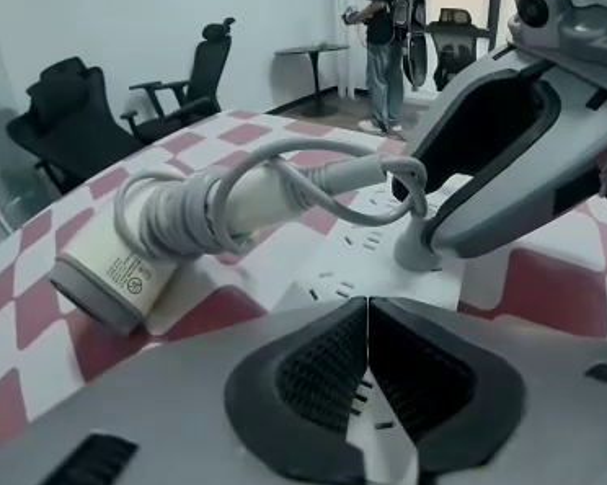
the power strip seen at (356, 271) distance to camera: 5.8in
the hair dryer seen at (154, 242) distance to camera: 5.9in
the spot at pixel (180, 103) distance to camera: 52.7in
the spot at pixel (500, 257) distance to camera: 6.2in
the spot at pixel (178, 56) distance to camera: 64.1in
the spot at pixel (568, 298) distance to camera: 4.7in
